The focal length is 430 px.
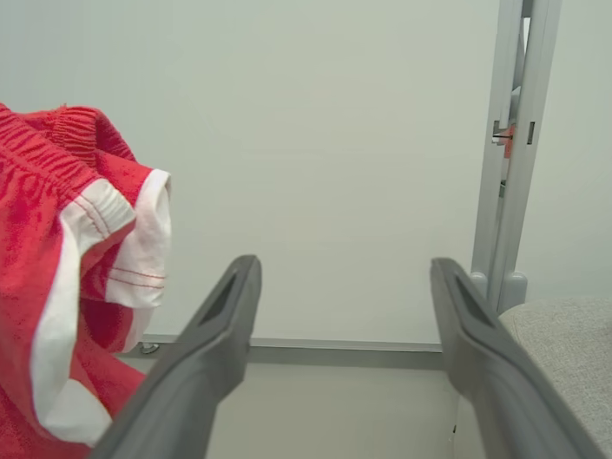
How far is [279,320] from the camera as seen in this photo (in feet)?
2.755

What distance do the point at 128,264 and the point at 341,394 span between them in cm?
68.8

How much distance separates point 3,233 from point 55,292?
0.030 meters

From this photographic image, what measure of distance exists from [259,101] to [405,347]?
52.9 centimetres

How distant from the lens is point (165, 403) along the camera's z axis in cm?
7.0

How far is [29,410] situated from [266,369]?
75.8 cm

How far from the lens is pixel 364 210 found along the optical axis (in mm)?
730

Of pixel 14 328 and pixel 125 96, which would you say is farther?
pixel 125 96

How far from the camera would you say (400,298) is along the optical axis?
2.570ft

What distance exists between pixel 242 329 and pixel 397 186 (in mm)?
641

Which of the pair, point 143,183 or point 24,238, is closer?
point 24,238

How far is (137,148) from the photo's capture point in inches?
29.37

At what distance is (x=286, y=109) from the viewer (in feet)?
2.248

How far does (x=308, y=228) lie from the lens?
0.757m

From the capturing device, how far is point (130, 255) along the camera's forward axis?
0.681 feet

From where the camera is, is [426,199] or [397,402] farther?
[397,402]

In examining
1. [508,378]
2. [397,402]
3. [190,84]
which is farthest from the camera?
[397,402]

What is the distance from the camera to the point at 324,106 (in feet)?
2.213

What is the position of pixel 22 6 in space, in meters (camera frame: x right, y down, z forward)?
(-0.445, -0.350, 0.677)

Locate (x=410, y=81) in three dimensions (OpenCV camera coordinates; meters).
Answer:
(0.159, -0.225, 0.642)

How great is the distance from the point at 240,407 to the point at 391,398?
0.282m

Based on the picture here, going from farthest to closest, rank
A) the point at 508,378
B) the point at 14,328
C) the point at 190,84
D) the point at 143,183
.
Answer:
1. the point at 190,84
2. the point at 143,183
3. the point at 14,328
4. the point at 508,378

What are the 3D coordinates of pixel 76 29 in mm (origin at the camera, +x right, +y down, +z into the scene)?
(-359, -315, 681)
